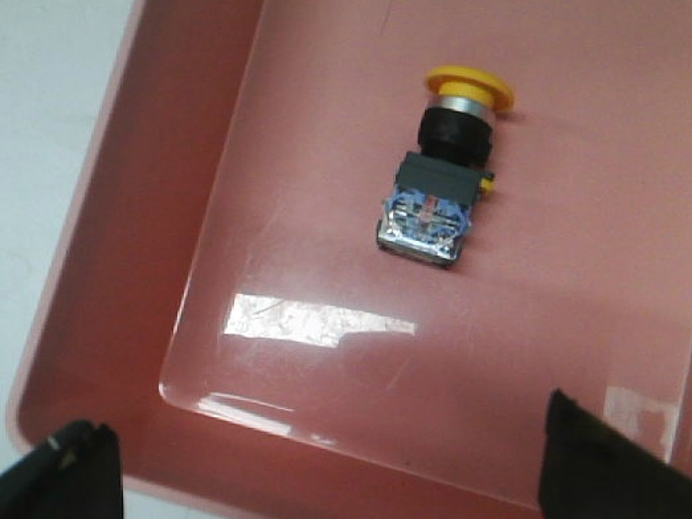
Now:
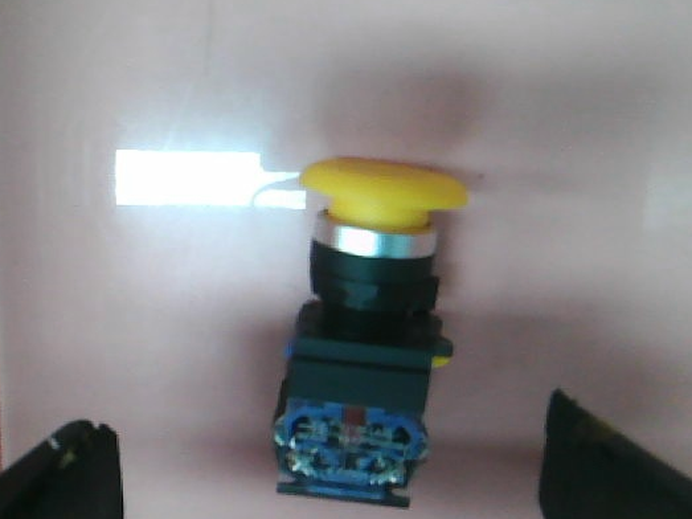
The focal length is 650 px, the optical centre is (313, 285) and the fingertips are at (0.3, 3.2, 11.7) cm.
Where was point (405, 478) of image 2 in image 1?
[452, 248]
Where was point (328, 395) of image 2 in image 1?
[419, 187]
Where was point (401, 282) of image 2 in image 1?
[473, 130]
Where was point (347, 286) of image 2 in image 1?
[441, 127]
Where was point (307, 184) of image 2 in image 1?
[430, 74]
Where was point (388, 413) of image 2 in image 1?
[450, 204]
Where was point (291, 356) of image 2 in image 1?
[402, 163]
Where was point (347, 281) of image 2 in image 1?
[442, 124]
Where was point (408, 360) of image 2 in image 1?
[468, 175]
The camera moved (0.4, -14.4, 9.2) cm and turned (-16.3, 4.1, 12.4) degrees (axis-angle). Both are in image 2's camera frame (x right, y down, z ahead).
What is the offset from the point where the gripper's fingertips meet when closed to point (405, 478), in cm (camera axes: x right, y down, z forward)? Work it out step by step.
Same point in image 1: (452, 248)
Lens distortion: small
Corrected for the turn = (452, 248) rotated by (16.3, -4.1, -12.4) degrees = (379, 31)
Shift in y = 31 - 478 = -447 px
Pixels from centre = 31 - 285 = -254 px
Depth = (focal length · move down - pixels from centre · move ahead) / shift = (650 · (-14.4) - (-254) · 9.2) / (-447) = (-9360 - (-2336.8)) / (-447) = -7023.2 / (-447) = 15.7 cm
Right of the camera = (x - centre x) · depth / focal length = (405 - 313) · 15.7 / 650 = 2.2 cm
Down from the camera = (y - centre y) · depth / focal length = (478 - 285) · 15.7 / 650 = 4.7 cm
Offset = (right, down, depth) - fingertips = (2.2, 4.7, 15.7) - (0.3, 3.2, 11.7) = (1.9, 1.5, 4.0) cm
If I closed now, would that point be between the fingertips? no
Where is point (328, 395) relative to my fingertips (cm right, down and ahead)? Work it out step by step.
Same point in image 1: (419, 187)
Lens distortion: small
Corrected for the turn = (419, 187) rotated by (16.3, -4.1, -12.4) degrees = (333, -31)
Shift in y = -31 - 395 = -426 px
Pixels from centre = -31 - 285 = -316 px
Depth = (focal length · move down - pixels from centre · move ahead) / shift = (650 · (-14.4) - (-316) · 9.2) / (-426) = (-9360 - (-2907.2)) / (-426) = -6452.8 / (-426) = 15.1 cm
Right of the camera = (x - centre x) · depth / focal length = (328 - 313) · 15.1 / 650 = 0.3 cm
Down from the camera = (y - centre y) · depth / focal length = (395 - 285) · 15.1 / 650 = 2.6 cm
Offset = (right, down, depth) - fingertips = (0.3, 2.6, 15.1) - (0.3, 3.2, 11.7) = (0.0, -0.6, 3.4) cm
If I closed now, would that point be between the fingertips? no
